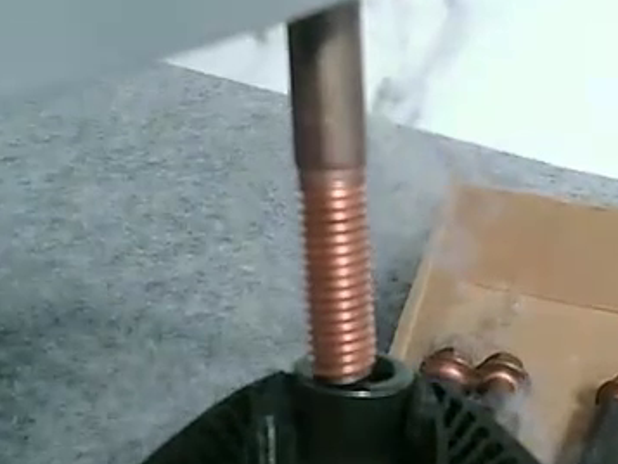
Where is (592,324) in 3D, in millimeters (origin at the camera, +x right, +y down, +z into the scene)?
(118, 39, 315)

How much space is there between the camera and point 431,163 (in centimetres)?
44.4

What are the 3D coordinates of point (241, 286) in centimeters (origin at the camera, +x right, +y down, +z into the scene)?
(-2.8, 2.3, 33.5)

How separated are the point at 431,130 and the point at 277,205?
13.5 cm

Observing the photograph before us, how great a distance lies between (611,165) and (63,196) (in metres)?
0.30

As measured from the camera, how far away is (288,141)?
1.507 ft

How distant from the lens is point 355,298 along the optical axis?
0.12 meters

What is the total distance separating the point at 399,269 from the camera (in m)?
0.35

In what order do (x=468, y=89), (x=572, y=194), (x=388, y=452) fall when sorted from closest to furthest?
1. (x=388, y=452)
2. (x=572, y=194)
3. (x=468, y=89)

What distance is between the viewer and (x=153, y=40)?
0.209 ft

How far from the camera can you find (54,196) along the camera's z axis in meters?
0.40

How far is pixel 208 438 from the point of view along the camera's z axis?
0.335 feet

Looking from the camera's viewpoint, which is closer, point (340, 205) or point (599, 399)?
point (340, 205)

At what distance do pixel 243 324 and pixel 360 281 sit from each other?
198mm

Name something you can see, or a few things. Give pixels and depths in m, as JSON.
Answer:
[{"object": "bolt", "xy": [336, 262], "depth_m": 0.118}]

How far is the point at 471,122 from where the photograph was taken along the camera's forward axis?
466 mm

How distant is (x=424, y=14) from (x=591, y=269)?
0.20 m

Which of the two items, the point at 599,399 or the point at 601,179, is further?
the point at 601,179
